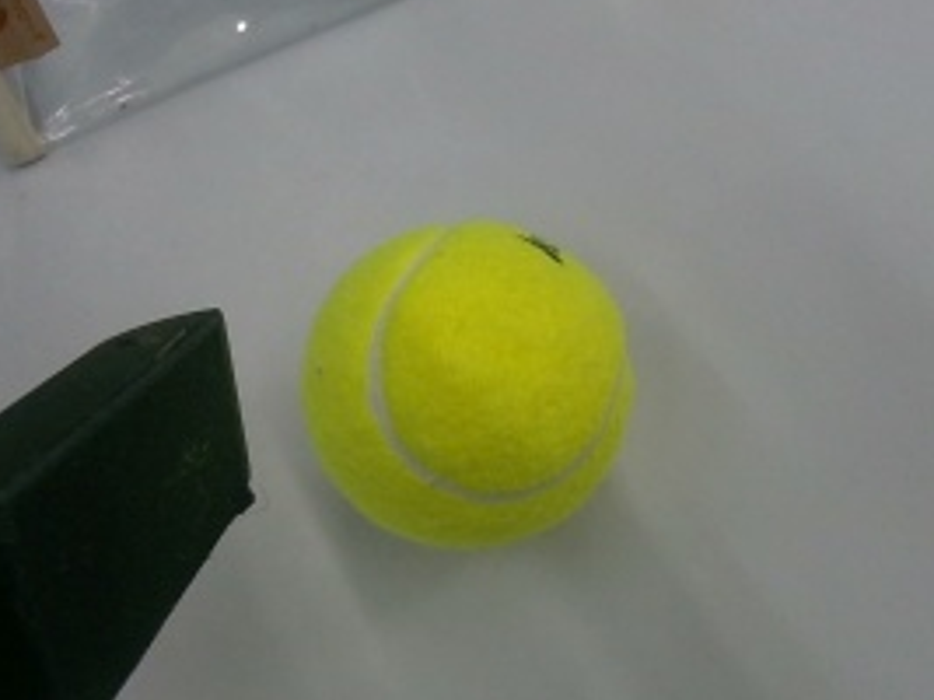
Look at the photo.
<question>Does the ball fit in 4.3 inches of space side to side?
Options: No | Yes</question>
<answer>Yes</answer>
